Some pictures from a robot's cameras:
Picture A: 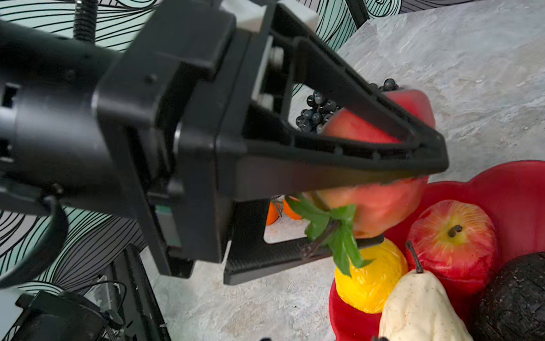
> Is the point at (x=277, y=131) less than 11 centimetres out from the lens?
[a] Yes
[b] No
[a]
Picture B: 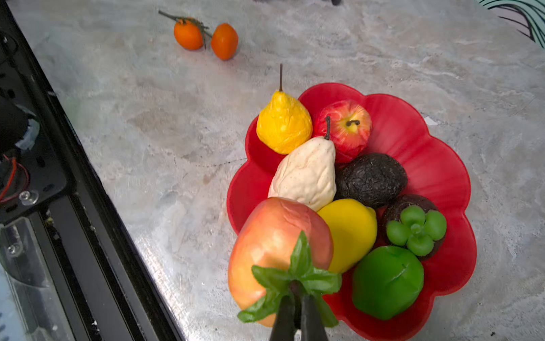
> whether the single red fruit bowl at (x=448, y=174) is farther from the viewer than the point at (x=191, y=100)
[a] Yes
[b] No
[b]
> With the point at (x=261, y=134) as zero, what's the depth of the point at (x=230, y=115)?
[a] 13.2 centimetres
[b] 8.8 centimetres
[b]
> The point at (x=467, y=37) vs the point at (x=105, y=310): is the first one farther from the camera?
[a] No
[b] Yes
[b]
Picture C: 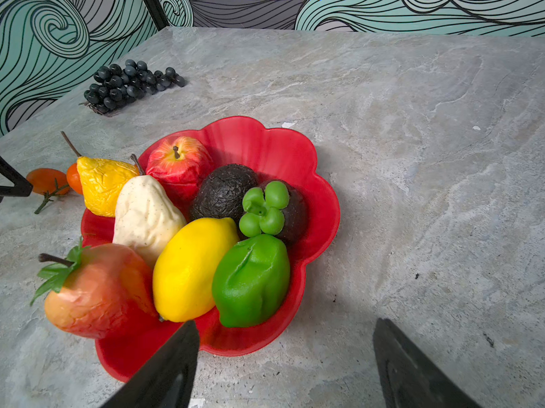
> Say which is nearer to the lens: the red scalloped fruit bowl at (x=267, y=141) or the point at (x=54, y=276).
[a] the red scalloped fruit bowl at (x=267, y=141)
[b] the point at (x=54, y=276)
[b]
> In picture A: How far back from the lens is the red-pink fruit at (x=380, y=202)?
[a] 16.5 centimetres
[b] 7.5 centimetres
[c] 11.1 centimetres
[c]
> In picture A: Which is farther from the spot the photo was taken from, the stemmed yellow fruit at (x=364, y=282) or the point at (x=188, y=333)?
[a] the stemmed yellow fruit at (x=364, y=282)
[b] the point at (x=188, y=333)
[b]
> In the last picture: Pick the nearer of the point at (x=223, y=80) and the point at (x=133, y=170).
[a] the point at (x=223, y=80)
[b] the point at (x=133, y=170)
[b]
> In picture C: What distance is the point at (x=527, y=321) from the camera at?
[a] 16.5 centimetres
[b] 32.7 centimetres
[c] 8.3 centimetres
[a]
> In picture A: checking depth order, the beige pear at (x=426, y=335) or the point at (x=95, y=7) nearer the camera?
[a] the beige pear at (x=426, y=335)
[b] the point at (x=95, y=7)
[b]
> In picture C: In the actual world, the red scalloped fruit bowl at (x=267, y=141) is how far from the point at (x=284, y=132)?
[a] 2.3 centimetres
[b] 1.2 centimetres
[a]
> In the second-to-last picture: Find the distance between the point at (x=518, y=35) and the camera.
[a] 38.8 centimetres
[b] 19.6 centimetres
[a]
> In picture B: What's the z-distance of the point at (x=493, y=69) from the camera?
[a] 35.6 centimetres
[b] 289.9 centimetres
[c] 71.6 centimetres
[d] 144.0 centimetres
[a]
